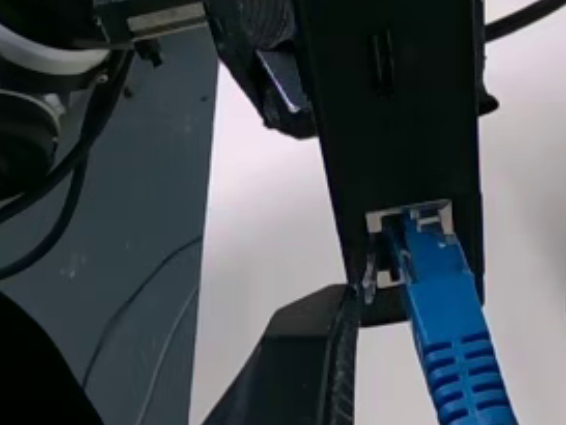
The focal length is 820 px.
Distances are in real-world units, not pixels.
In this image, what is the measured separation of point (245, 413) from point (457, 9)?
6.3 cm

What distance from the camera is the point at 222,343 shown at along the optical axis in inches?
15.20

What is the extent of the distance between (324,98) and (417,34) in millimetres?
16

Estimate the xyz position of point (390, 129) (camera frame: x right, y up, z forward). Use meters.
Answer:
(0.016, 0.012, 0.117)

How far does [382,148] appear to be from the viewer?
119 millimetres

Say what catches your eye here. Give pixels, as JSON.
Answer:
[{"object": "blue Ethernet cable", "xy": [459, 359]}]

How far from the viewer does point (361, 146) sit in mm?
119

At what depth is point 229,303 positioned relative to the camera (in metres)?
0.40

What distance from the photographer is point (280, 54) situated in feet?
0.43

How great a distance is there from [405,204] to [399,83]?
20 mm

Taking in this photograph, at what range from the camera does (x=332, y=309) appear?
86 mm

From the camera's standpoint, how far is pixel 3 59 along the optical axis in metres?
0.28

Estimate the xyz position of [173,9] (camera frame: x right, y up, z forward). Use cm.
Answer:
(-2.4, 4.5, 18.5)

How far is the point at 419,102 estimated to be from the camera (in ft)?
0.38
